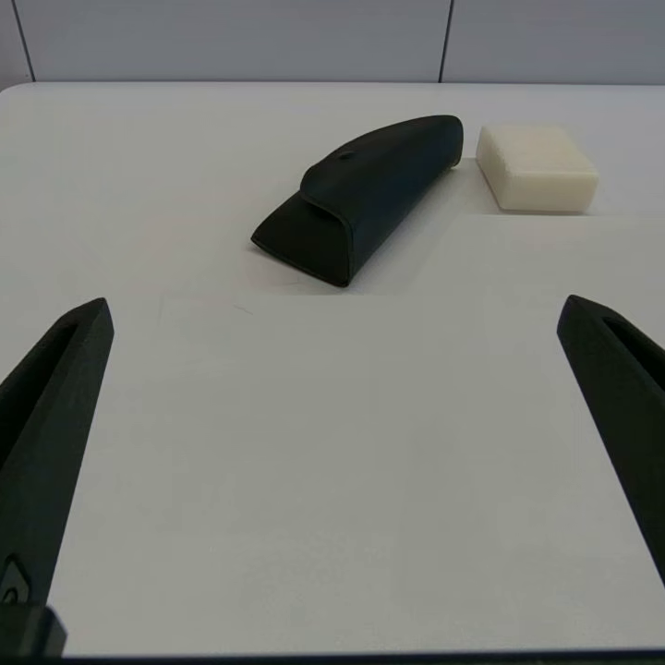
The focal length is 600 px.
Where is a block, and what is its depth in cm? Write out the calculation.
Location: (536, 168)
Endpoints: (477, 167), (595, 170)
Apparent size = sqrt((595 - 477)^2 + (170 - 167)^2) = 118 px
Real size: about 7.8 cm
Depth = focal length * real size / apparent size = 600 * 7.8 / 118 = 39.7 cm
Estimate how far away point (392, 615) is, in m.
0.19
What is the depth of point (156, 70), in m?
0.58
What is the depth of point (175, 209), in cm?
39.3
